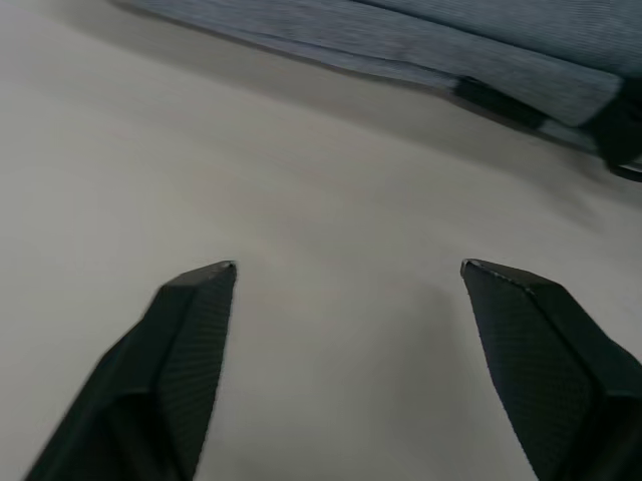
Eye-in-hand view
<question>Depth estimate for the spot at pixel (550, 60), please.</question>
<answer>about 11.5 cm</answer>
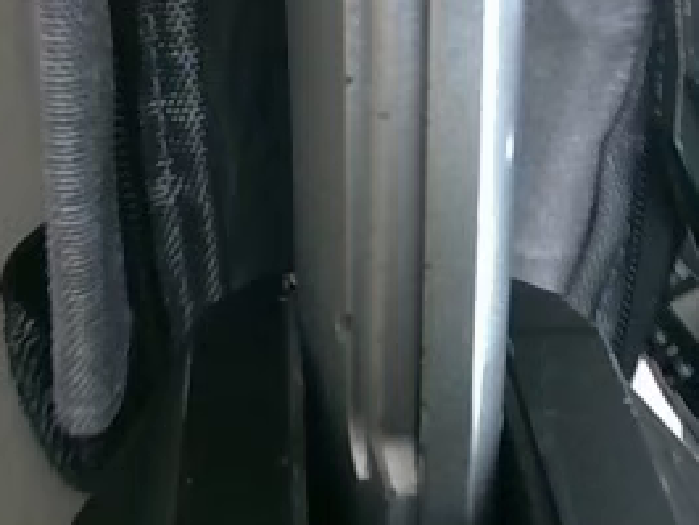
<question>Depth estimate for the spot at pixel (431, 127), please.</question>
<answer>about 6.0 cm</answer>
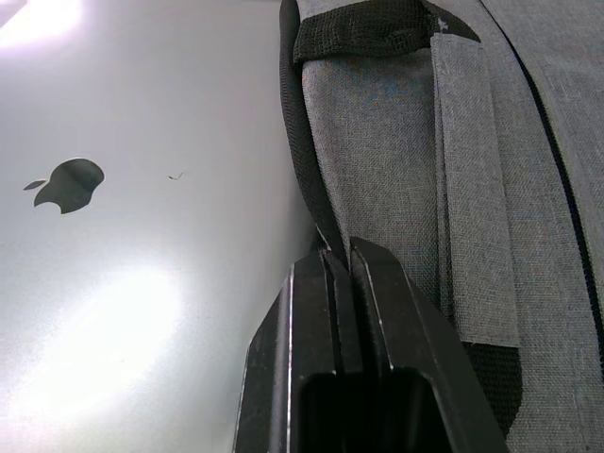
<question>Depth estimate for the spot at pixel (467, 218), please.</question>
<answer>about 9.5 cm</answer>
